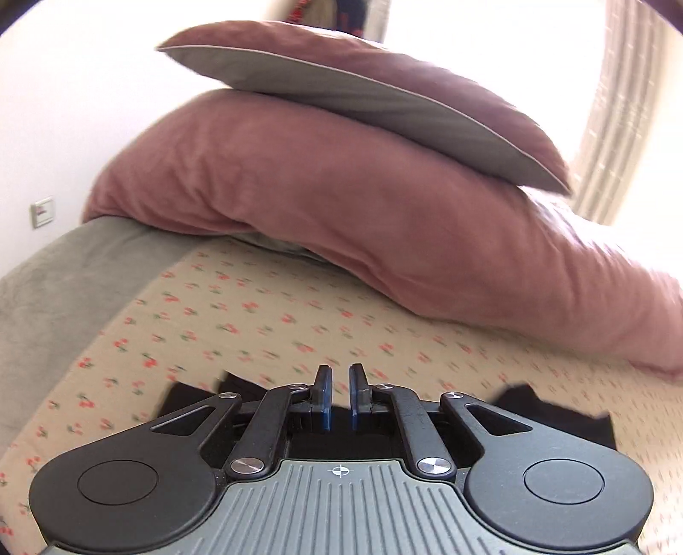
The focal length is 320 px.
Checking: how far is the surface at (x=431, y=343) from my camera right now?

368 millimeters

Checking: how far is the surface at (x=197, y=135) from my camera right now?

369 millimeters

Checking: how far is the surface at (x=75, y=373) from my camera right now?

212 millimeters

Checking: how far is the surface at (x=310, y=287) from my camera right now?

404 millimeters

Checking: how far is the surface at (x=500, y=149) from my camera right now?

361 millimeters

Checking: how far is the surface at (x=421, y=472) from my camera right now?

58 millimeters

